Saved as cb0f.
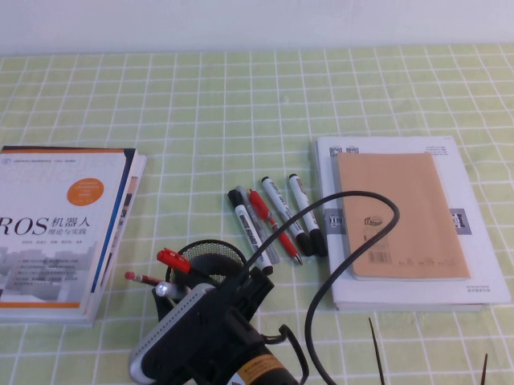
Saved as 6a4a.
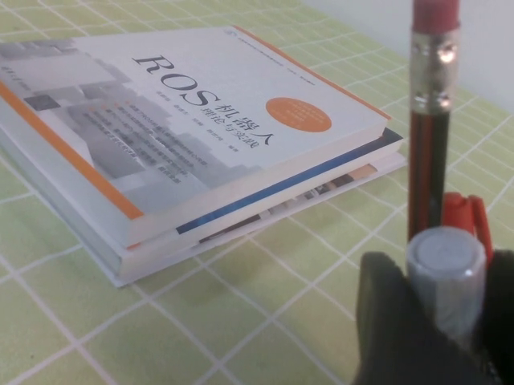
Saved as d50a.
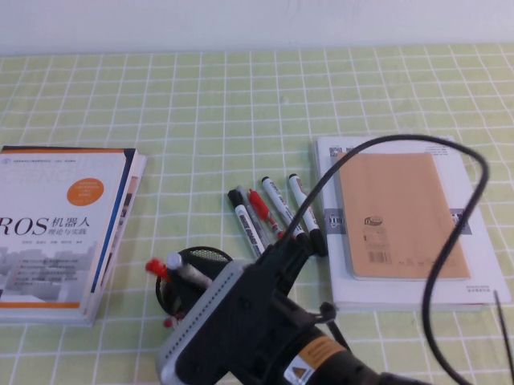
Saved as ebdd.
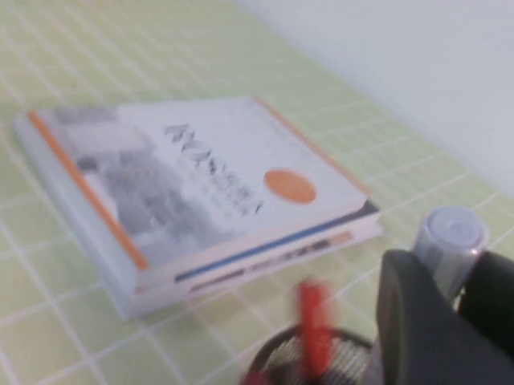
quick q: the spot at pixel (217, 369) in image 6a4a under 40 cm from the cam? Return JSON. {"result": true}
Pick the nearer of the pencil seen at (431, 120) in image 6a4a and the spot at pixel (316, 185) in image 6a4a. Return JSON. {"result": "pencil seen at (431, 120) in image 6a4a"}
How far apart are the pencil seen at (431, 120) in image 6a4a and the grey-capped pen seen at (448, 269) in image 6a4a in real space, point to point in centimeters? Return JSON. {"result_cm": 2.8}
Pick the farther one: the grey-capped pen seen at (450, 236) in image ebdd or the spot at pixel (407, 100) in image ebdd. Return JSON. {"result": "spot at pixel (407, 100) in image ebdd"}
